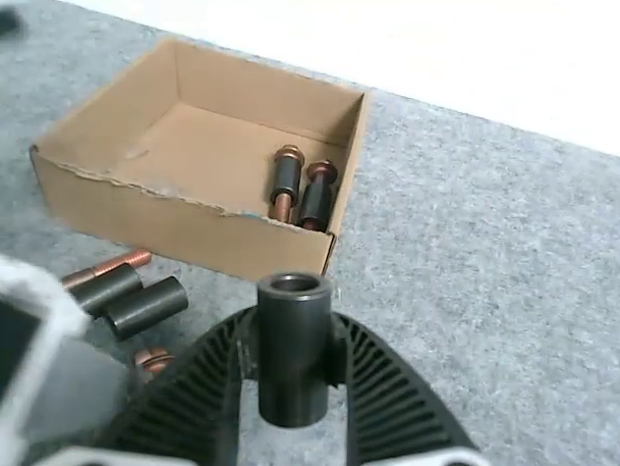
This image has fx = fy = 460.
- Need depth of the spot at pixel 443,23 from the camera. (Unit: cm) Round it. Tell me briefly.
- 39 cm or so.
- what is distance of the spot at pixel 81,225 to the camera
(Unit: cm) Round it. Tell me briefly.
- Maybe 25 cm.
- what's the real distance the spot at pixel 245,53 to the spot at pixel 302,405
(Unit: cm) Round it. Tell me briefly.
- Best guess: 40 cm.
